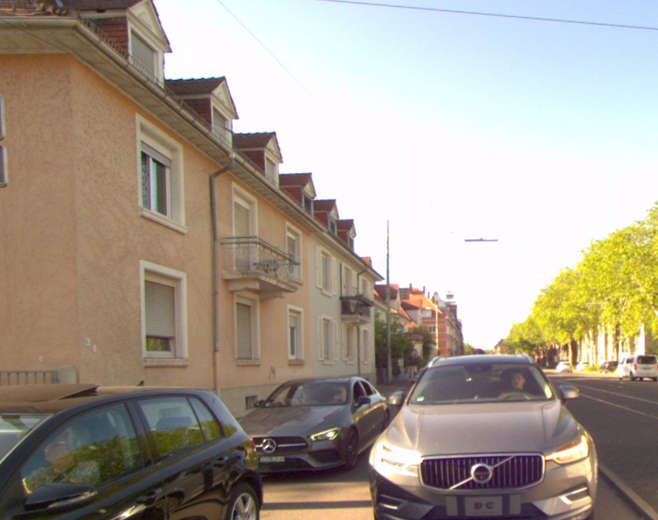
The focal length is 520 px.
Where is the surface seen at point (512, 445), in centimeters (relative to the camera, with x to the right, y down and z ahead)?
(141, 142, 370)

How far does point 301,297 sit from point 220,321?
21.6 ft

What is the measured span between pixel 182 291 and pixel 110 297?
7.99ft

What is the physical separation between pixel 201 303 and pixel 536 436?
12013 millimetres

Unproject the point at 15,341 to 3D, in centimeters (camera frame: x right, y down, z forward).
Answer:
(-534, 160, 1111)

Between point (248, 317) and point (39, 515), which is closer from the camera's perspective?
point (39, 515)

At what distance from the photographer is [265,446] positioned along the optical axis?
7.12 m

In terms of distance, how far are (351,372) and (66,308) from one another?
1912 cm

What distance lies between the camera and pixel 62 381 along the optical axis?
10438mm

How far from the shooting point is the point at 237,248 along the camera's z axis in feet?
57.8

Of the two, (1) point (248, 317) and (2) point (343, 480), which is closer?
(2) point (343, 480)

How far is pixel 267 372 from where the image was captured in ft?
60.0

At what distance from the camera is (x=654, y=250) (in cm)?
3664

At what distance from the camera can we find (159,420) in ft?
13.6

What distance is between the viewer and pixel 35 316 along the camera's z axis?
11066 mm

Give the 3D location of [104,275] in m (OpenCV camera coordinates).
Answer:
(-4.07, 0.42, 11.79)

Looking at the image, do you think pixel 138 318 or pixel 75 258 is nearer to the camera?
pixel 75 258

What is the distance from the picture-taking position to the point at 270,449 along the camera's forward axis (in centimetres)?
719

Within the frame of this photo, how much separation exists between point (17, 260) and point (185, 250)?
382cm

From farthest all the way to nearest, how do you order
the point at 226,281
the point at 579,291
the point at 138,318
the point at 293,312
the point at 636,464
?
the point at 579,291 > the point at 293,312 > the point at 226,281 > the point at 138,318 > the point at 636,464

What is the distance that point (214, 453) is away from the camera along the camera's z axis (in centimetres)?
447

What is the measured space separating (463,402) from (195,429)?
12.1ft

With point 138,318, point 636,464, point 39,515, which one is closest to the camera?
point 39,515
